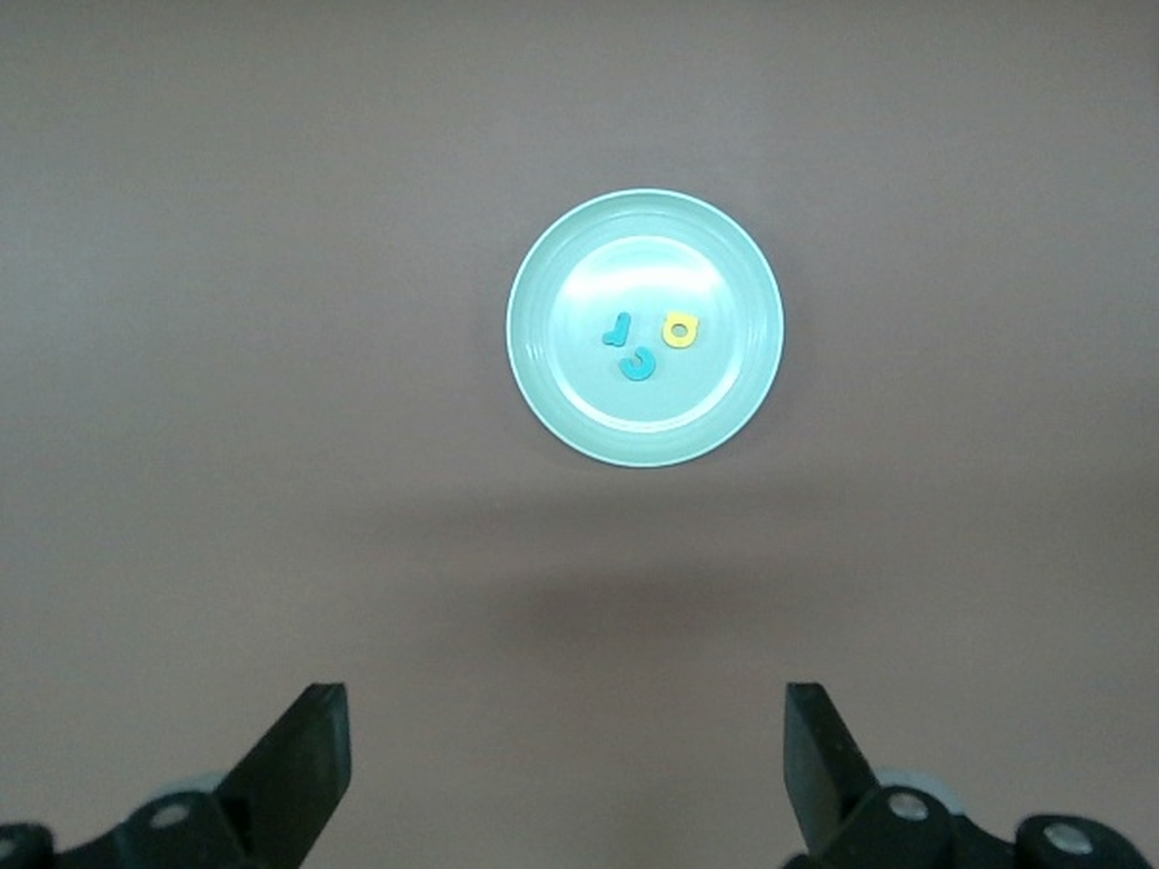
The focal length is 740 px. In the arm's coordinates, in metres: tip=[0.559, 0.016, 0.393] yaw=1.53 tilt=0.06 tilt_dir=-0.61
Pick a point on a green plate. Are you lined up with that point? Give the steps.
Green plate: at (570, 385)
Where the gripper would land: (618, 433)
Offset right in the picture ~ -0.035 m
Offset up in the picture ~ 0.036 m
Picture right, in the arm's axes = (cos(yaw), sin(yaw)) = (cos(1.53), sin(1.53)) = (0.041, 0.999)
Picture up, in the arm's axes = (-sin(yaw), cos(yaw)) = (-0.999, 0.041)
Move = offset right * picture right + offset up * picture up = -0.035 * (0.041, 0.999) + 0.036 * (-0.999, 0.041) = (-0.037, -0.033) m
New position = tip + move = (0.559, 0.016) + (-0.037, -0.033) = (0.522, -0.017) m
Distance to move = sqrt((-0.037)**2 + (-0.033)**2) = 0.050 m
Lined up (within 0.02 m)? 0.050 >= 0.02, so no
